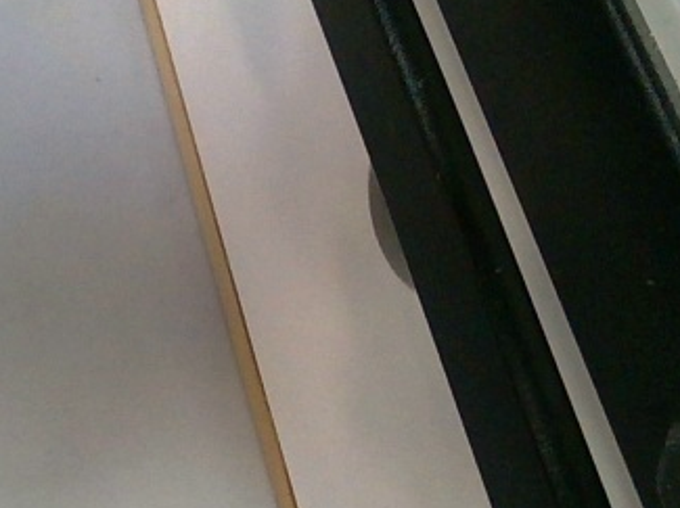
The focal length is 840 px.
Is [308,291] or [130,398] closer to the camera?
[308,291]

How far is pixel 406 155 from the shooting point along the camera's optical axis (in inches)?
4.33

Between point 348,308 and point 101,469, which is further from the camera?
point 101,469

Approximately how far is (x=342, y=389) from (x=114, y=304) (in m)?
0.09

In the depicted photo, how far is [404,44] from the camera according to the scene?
0.11m

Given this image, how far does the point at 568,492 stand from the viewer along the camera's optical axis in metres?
0.09

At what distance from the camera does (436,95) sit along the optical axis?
11.0 cm

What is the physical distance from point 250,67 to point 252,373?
9.1cm

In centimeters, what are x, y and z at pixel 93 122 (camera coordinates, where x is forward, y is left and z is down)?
(27.0, 8.2, -4.4)

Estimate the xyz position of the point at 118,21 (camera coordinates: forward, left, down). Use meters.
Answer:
(0.289, 0.079, -0.083)

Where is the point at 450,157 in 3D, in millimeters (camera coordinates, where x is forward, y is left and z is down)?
(106, -13, -12)

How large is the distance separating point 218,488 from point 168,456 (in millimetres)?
18

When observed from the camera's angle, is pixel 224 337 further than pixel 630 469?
Yes

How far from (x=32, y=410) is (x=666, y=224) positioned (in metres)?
0.18

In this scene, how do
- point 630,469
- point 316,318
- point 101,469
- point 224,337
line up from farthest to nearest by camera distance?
1. point 224,337
2. point 101,469
3. point 316,318
4. point 630,469

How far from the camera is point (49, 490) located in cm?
22.3

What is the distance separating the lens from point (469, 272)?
0.10m

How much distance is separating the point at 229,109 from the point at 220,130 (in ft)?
0.03

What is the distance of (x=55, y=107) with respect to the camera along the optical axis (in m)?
0.27

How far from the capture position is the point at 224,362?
0.853ft

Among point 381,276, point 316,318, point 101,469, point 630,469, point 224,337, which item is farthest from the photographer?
point 224,337

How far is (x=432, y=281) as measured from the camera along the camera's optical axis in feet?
0.35

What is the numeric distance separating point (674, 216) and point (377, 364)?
9.0 centimetres
